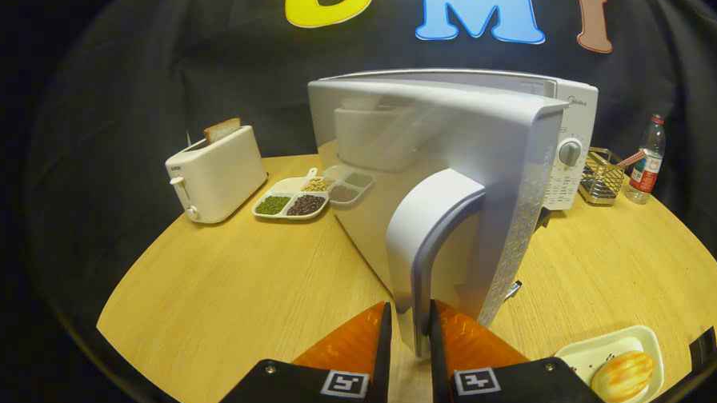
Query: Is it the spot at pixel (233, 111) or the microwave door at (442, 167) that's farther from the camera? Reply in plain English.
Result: Ranking the spot at pixel (233, 111) and the microwave door at (442, 167) by depth, the farther comes out as the spot at pixel (233, 111).
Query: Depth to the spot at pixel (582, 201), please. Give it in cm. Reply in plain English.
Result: From the viewpoint of this photo, the spot at pixel (582, 201) is 36.3 centimeters away.
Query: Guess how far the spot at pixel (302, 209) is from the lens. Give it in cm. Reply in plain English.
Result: Along the camera's viewing axis, the spot at pixel (302, 209) is 48.1 centimeters out.
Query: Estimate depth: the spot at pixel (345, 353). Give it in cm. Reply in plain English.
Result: The range from the camera to the spot at pixel (345, 353) is 9.1 centimeters.
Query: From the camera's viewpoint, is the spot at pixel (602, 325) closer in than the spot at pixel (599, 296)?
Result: yes
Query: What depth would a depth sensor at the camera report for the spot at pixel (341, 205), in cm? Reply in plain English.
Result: Measured from the camera, the spot at pixel (341, 205) is 34.9 centimeters away.
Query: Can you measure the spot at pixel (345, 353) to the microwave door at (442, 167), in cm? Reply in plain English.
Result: Measured in 3D, the distance from the spot at pixel (345, 353) to the microwave door at (442, 167) is 10.5 centimeters.
